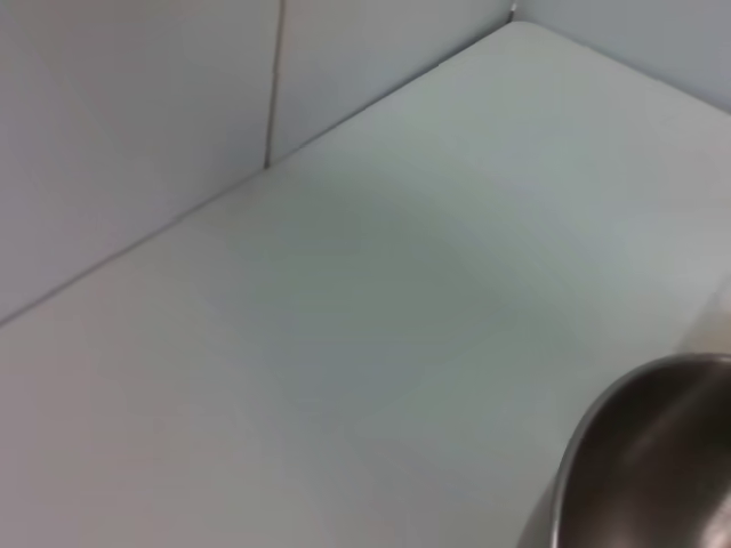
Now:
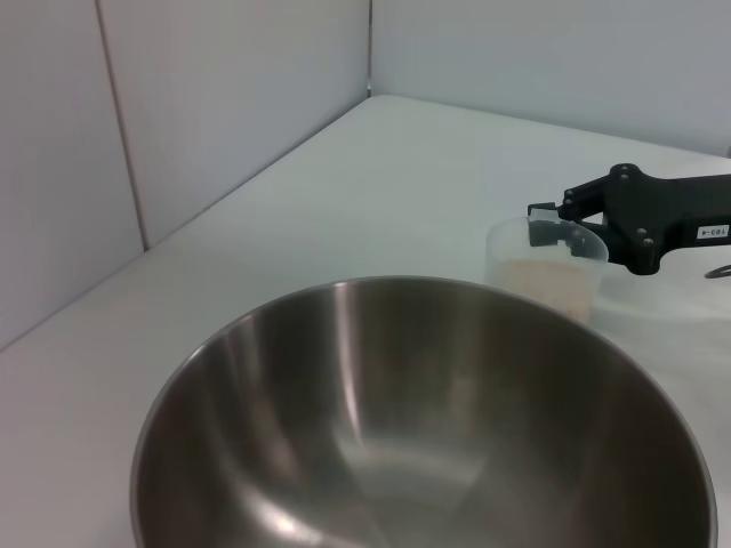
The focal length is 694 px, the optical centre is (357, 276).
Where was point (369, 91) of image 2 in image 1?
[512, 14]
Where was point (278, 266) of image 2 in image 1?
[414, 223]
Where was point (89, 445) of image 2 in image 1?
[204, 414]
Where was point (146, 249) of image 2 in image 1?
[267, 166]
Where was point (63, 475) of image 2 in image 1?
[174, 448]
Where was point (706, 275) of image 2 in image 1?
out of view
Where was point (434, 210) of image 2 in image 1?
[591, 189]
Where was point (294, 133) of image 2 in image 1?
[436, 51]
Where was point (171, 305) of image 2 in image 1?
[295, 247]
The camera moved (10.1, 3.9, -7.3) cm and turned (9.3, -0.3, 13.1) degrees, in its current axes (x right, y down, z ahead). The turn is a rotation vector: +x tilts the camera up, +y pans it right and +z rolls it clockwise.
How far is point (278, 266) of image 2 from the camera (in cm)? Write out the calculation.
Same point in image 1: (414, 223)
Lens distortion: small
Corrected for the turn = (414, 223) rotated by (-9.3, 0.3, -13.1) degrees = (417, 323)
Disparity in x = 417 - 278 = 139 px
Pixels from centre = 417 - 357 = 60 px
Depth = (focal length * move right - pixels from centre * move ahead) / disparity = (694 * 10.1 - 60 * (-7.3)) / 139 = (7009.4 - (-438)) / 139 = 7447.4 / 139 = 53.6 cm
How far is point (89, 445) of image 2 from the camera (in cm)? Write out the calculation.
Same point in image 1: (204, 414)
Lens distortion: small
Corrected for the turn = (204, 414) rotated by (-9.3, 0.3, -13.1) degrees = (250, 568)
Disparity in x = 250 - 89 = 161 px
Pixels from centre = 250 - 357 = -107 px
Depth = (focal length * move right - pixels from centre * move ahead) / disparity = (694 * 10.1 - (-107) * (-7.3)) / 161 = (7009.4 - 781.1) / 161 = 6228.3 / 161 = 38.7 cm
